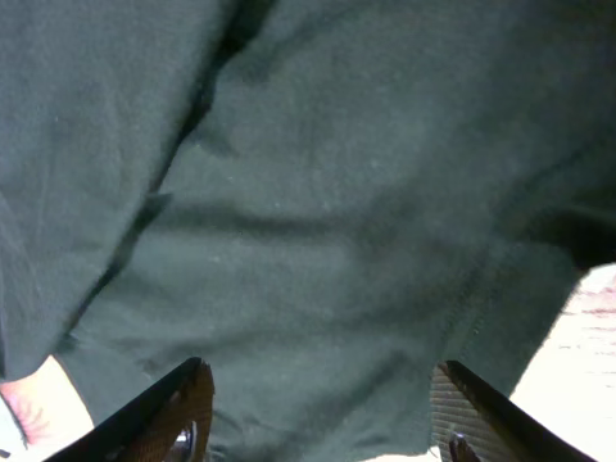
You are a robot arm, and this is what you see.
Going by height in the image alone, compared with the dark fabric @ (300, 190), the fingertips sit lower.
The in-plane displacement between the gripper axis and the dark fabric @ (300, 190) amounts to 8 mm to the left and 20 mm up.
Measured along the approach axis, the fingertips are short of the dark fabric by 74 mm.
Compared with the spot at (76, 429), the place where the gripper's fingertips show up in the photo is higher.
